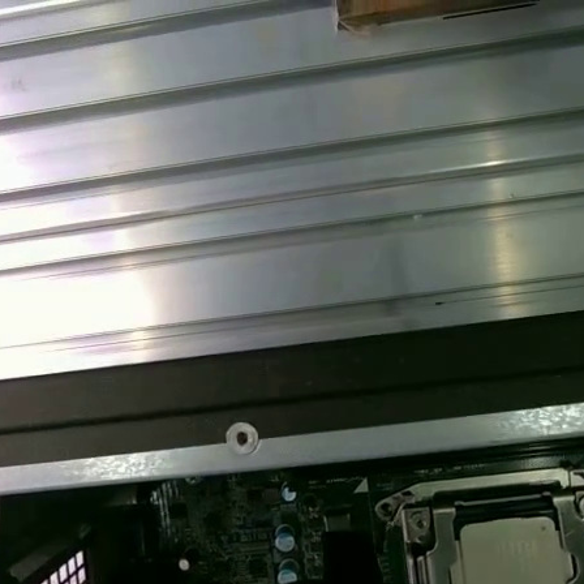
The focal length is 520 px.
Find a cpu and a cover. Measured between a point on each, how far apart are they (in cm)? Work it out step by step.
Cpu: pixel (510, 554), depth ≈ 20.9 cm
Cover: pixel (441, 558), depth ≈ 21.2 cm
Gap across the image ≈ 2.7 cm
Depth gap = 21.2 - 20.9 = 0.3 cm
Total distance = √(gap across the image² + depth gap²) = √(2.7² + 0.3²) = 2.7 cm
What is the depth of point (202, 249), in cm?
26.8
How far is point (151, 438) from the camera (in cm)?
8.1
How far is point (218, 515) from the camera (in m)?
0.227
